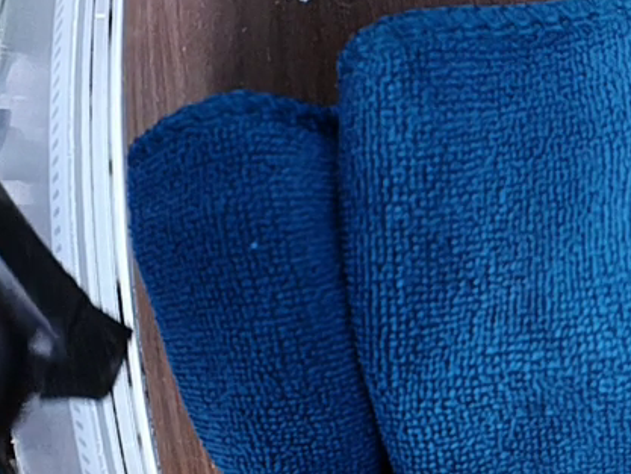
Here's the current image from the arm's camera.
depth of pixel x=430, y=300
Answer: 6.9 centimeters
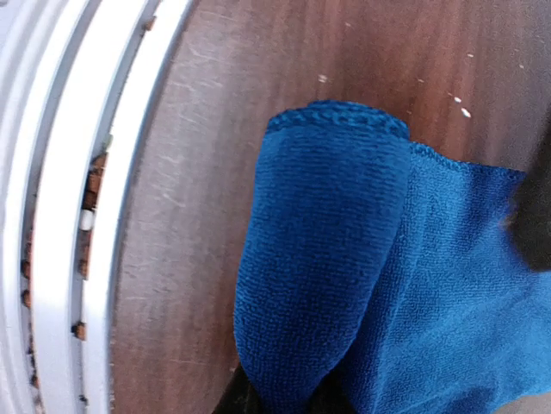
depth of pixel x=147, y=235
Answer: 9.7 centimeters
